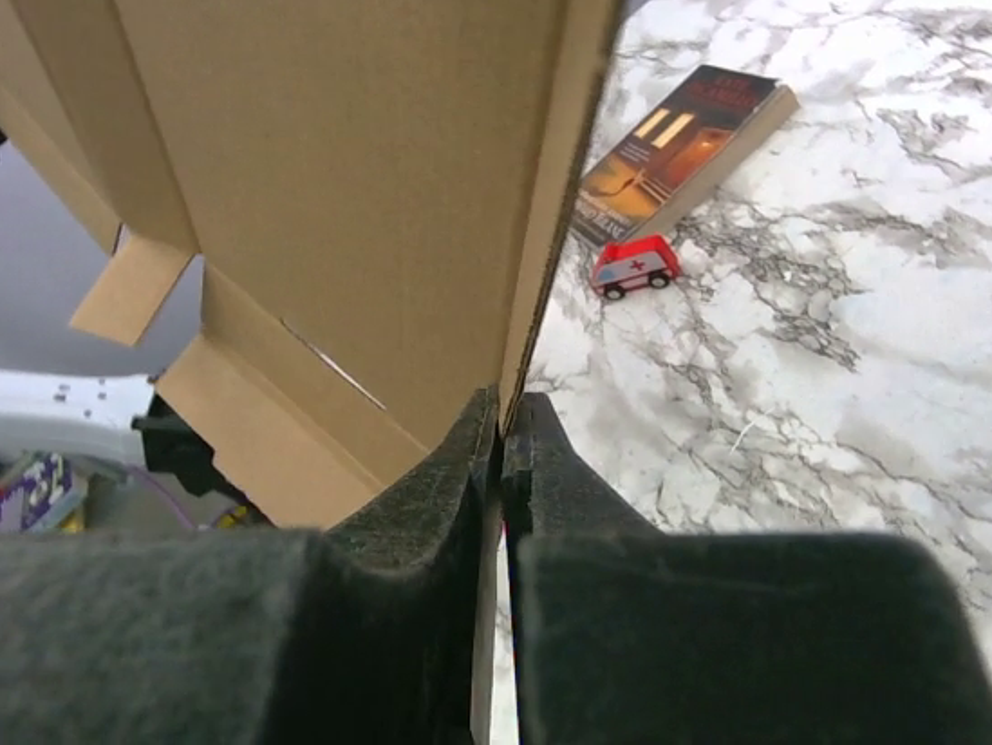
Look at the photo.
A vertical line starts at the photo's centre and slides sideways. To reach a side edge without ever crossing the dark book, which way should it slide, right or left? left
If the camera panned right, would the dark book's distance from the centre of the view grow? no
